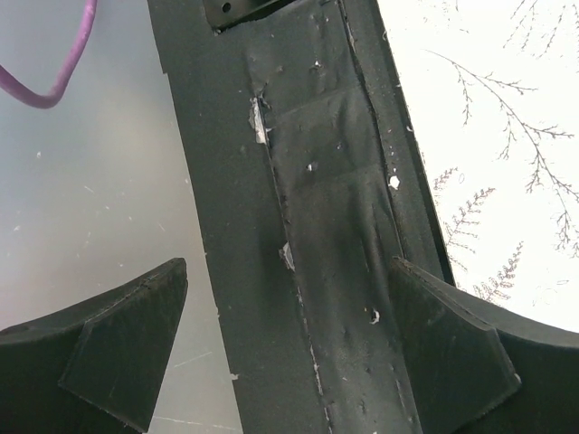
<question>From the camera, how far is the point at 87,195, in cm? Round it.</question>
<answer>26</answer>
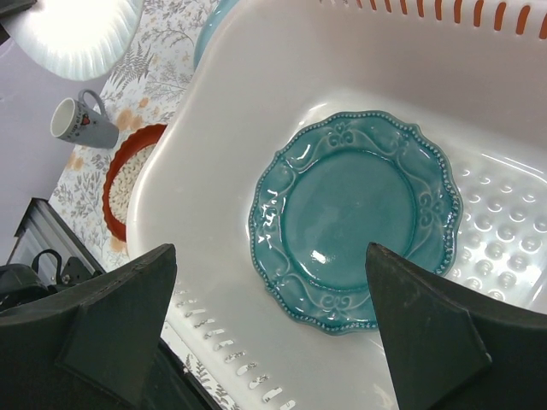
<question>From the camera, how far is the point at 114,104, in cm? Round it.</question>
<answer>63</answer>
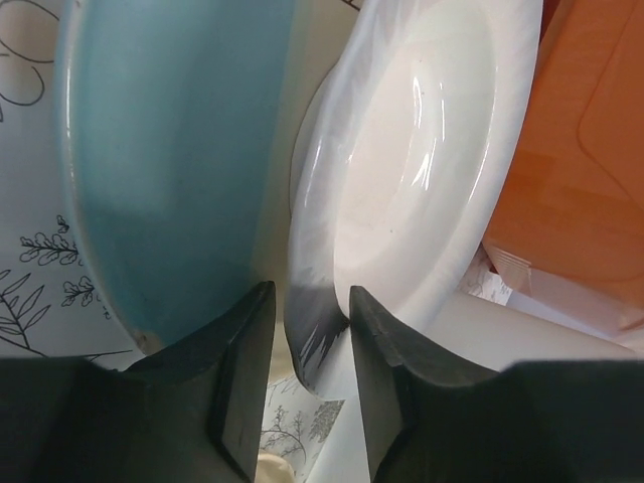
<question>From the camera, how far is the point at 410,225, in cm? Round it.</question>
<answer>21</answer>
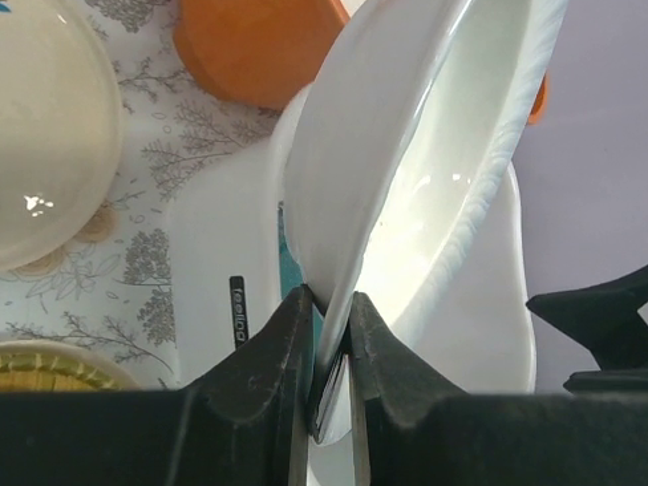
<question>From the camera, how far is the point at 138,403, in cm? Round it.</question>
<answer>3</answer>
